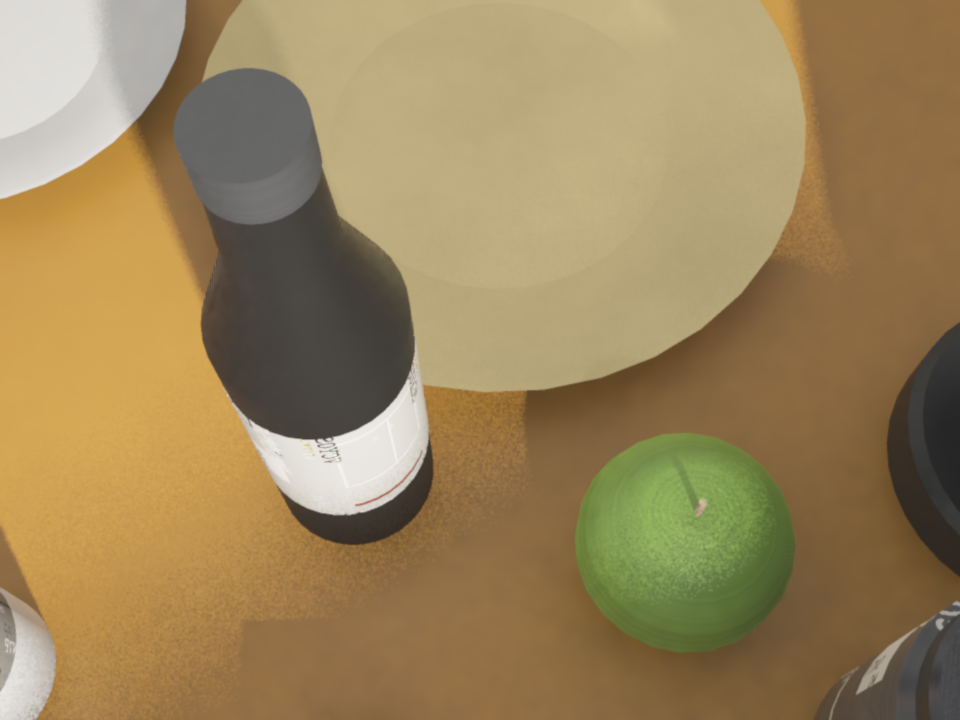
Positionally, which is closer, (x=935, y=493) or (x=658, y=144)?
(x=935, y=493)

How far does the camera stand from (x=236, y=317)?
0.317 m

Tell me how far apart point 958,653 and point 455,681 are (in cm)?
18.7

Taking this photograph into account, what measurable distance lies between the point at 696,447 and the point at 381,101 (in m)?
0.226

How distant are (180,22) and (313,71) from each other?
6.3 centimetres

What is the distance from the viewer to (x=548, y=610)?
1.483 ft

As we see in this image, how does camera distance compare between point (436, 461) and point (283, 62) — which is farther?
point (283, 62)

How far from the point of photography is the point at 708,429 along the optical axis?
1.575ft

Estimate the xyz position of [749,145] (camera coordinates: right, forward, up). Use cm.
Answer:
(11.4, 51.5, 9.0)

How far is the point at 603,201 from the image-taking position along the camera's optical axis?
0.518 m

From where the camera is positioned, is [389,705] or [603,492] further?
[389,705]

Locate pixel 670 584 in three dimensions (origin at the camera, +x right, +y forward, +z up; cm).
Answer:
(6.1, 39.1, -7.2)

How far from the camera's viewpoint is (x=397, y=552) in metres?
0.462

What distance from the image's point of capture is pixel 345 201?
0.520 m

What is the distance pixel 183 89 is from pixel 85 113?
0.045 m

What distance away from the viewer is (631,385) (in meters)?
0.488

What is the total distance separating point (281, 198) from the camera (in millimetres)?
268
